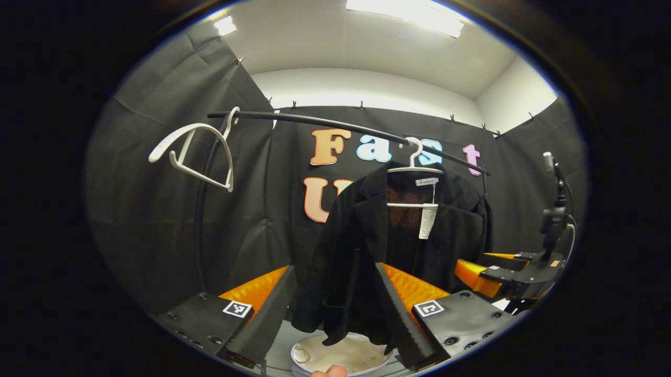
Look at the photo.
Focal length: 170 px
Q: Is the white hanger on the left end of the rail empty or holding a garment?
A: The hanger on the left is empty.
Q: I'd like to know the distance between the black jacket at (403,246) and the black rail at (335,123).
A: My estimate is 33.9cm.
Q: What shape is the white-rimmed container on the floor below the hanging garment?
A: Round
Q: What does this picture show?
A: A fisheye view shows a black jacket and an empty white hanger on a black rail, with orange and black gripper jaws in front and colourful letters on black cloth walls behind.
